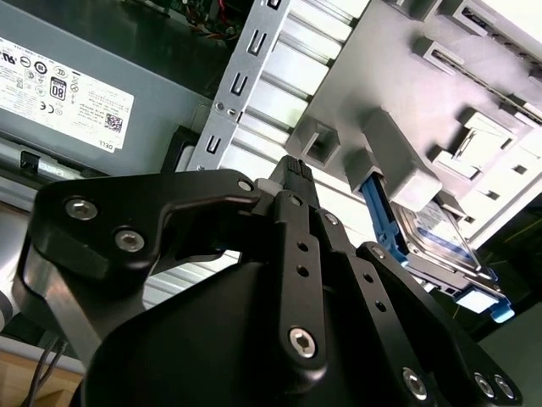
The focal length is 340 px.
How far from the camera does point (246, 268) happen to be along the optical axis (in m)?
0.089

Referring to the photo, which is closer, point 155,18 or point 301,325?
point 301,325

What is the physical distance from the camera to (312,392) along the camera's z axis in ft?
0.208

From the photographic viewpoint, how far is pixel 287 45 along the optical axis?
0.319 metres

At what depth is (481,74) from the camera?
0.318 m

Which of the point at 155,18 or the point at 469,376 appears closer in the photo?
the point at 469,376

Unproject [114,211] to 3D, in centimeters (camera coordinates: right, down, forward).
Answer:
(-3.6, 0.2, 7.7)

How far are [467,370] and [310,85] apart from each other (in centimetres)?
30.3

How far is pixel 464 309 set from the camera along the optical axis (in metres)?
1.697

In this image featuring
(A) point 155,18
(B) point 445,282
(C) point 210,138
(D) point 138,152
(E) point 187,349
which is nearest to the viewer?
(E) point 187,349

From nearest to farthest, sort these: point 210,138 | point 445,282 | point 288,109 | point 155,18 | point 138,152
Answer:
point 210,138 < point 138,152 < point 445,282 < point 155,18 < point 288,109

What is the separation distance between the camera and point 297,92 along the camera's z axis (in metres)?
0.343

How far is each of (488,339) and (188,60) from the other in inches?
82.96

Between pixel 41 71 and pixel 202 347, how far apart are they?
19.9cm

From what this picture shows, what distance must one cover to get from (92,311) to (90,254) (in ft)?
0.037

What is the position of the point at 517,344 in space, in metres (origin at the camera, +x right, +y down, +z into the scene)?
(1.209, 0.698, 1.621)

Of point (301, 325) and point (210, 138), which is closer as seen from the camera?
point (301, 325)

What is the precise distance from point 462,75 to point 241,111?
256mm

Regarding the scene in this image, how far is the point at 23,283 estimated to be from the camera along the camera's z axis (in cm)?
7.9

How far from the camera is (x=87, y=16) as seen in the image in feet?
0.946

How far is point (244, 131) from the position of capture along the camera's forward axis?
0.370 m

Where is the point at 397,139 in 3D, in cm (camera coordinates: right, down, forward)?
(10.6, -5.2, 27.9)

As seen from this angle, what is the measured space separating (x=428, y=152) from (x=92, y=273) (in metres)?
0.370
